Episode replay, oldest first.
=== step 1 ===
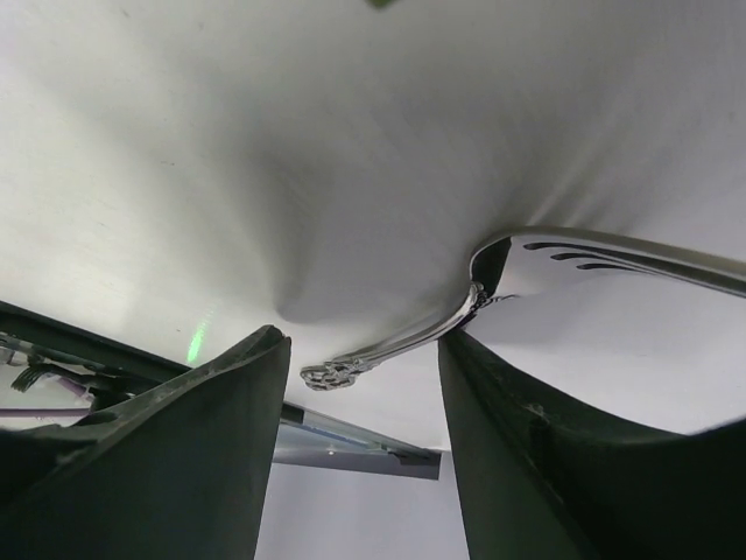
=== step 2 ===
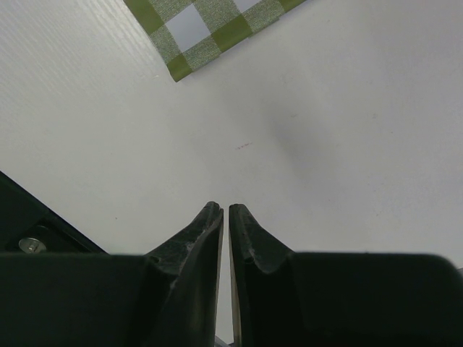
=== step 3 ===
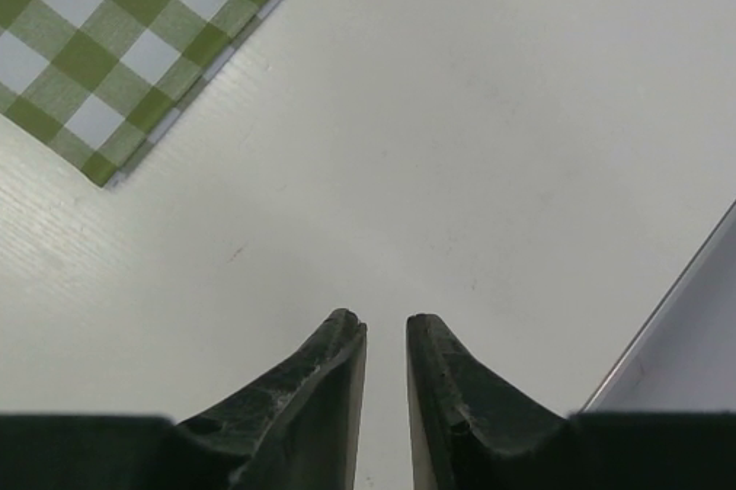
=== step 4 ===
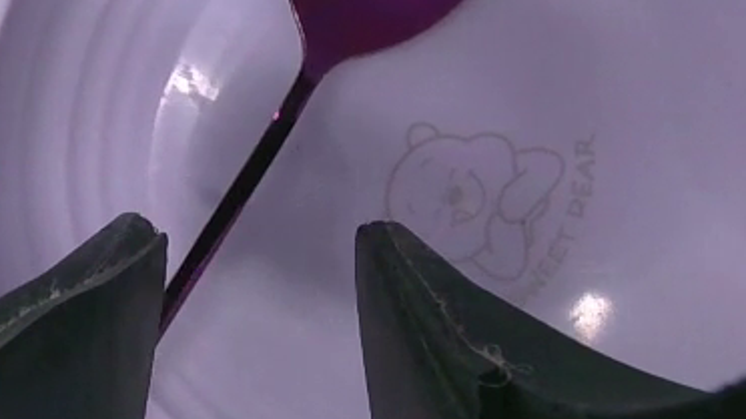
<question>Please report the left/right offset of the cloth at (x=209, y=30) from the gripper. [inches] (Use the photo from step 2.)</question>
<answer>0.5 inches left or so.</answer>
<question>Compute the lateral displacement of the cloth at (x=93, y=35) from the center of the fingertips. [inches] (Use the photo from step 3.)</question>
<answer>Should be 6.5 inches left.</answer>
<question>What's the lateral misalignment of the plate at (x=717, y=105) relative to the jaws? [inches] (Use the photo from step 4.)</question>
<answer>Should be 3.5 inches right.</answer>
